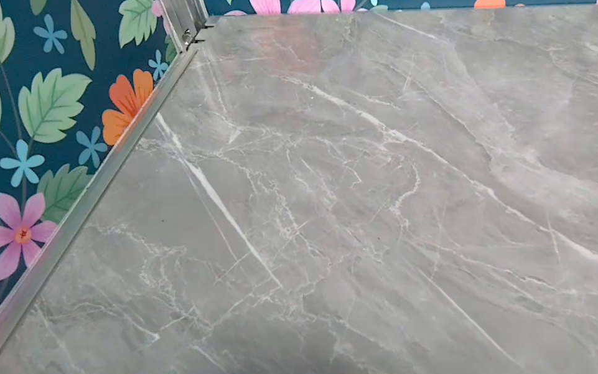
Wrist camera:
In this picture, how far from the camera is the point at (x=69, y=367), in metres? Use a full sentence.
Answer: The depth of the point at (x=69, y=367) is 0.237 m.
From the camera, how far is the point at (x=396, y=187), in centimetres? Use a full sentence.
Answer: The range from the camera to the point at (x=396, y=187) is 27.2 cm.
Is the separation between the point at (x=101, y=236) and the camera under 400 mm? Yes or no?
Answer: Yes.
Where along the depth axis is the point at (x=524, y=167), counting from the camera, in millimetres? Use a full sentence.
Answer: Seen from the camera, the point at (x=524, y=167) lies at a depth of 262 mm.
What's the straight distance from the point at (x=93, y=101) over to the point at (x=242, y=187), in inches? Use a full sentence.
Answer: The distance from the point at (x=93, y=101) to the point at (x=242, y=187) is 7.9 in.
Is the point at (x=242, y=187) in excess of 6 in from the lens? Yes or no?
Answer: Yes.
